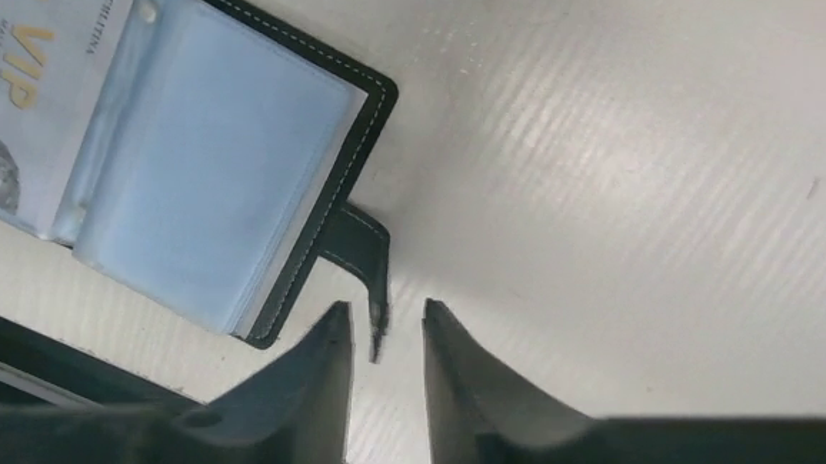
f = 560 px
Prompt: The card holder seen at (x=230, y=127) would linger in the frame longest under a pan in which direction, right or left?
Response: Left.

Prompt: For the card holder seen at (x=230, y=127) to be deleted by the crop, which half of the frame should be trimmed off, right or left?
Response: Left.

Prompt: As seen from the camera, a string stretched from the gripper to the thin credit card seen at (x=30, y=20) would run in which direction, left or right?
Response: Left.

